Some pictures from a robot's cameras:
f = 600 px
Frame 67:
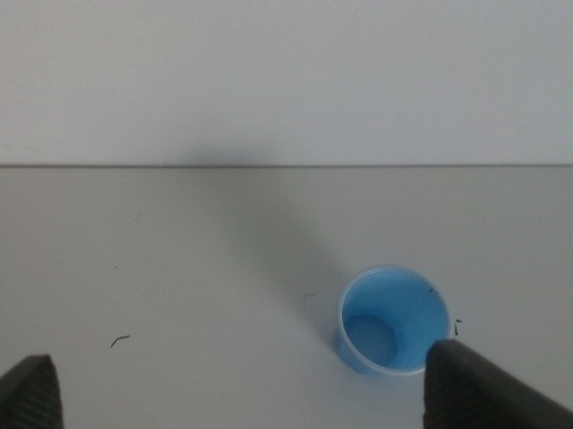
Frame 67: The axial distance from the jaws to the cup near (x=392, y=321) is 0.293 m.
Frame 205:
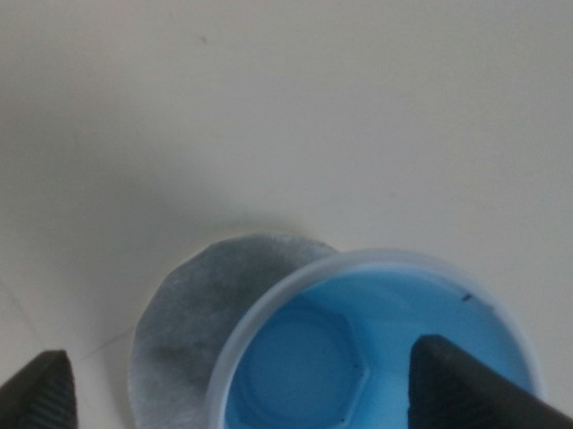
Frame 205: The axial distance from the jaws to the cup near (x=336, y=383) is 0.065 m.
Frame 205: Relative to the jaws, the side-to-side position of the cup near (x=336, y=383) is 0.030 m right.
